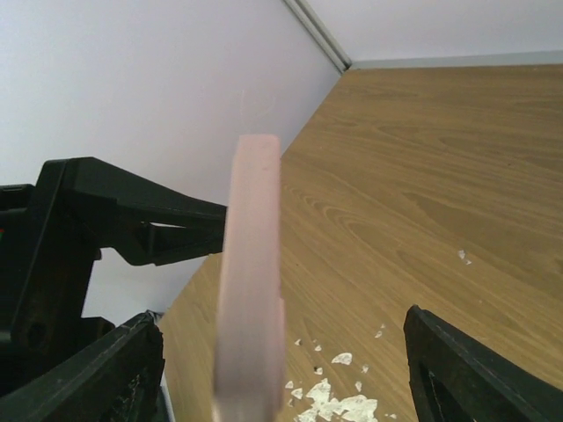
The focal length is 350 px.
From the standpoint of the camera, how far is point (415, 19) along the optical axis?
0.538m

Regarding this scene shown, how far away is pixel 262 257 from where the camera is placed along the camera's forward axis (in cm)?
7.3

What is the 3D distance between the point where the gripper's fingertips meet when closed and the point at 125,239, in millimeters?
91

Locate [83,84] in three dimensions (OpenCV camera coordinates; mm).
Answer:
(-345, -220, 588)

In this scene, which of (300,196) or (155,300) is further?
(155,300)

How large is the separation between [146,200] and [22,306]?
5.2 cm

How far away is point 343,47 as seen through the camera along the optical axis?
74.4 centimetres

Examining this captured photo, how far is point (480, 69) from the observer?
0.481 m

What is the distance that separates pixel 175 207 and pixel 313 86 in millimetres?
717

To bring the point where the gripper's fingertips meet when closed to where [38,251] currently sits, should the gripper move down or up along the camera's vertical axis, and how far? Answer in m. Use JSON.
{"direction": "up", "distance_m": 0.020}

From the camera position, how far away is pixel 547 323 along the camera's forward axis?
284 millimetres

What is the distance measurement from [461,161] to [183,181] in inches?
20.64

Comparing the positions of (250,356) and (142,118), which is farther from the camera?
(142,118)

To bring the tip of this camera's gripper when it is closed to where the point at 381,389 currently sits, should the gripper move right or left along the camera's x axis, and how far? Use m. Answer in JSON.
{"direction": "right", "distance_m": 0.100}

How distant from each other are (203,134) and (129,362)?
2.225 feet

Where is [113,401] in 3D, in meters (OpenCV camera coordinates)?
(-0.035, 0.039, 0.071)

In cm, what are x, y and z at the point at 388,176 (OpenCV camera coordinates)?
(15.2, -5.2, 49.6)

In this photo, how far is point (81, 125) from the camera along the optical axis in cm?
60.7

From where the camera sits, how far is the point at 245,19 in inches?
26.41

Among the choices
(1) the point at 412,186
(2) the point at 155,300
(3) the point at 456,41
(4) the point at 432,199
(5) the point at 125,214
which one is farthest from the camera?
(2) the point at 155,300

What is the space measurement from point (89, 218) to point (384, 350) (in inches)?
13.02

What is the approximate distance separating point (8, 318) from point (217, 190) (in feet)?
2.197

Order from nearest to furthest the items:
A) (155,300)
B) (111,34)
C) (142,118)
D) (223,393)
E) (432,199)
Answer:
(223,393), (432,199), (111,34), (142,118), (155,300)

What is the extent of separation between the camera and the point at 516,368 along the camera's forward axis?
6.1 centimetres

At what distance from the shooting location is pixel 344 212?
520 mm

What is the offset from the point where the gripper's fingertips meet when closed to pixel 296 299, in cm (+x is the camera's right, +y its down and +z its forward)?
(1.8, 9.2, 39.9)

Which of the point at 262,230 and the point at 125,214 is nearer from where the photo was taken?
the point at 262,230
